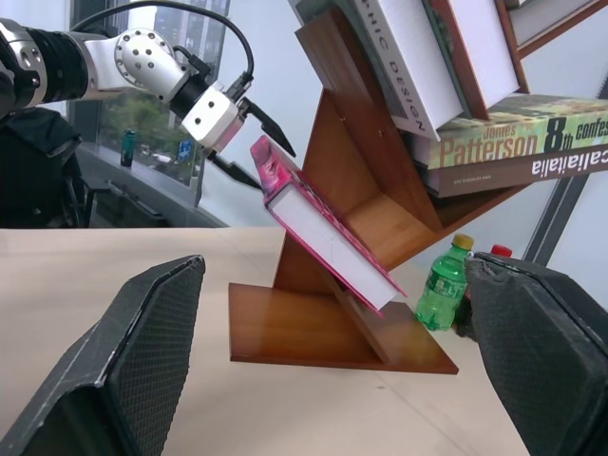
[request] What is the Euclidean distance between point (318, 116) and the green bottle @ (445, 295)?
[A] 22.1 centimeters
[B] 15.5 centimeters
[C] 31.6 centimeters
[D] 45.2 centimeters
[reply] C
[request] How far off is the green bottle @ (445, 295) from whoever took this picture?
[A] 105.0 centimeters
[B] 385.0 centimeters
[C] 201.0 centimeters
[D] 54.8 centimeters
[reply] D
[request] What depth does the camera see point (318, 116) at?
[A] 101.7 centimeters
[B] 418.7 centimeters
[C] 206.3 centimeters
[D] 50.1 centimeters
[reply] D
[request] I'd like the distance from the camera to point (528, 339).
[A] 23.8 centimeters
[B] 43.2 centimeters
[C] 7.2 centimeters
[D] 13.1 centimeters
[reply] C
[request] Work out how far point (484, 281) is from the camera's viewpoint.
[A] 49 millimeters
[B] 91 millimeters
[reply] B
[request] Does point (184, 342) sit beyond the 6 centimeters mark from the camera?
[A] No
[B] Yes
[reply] B
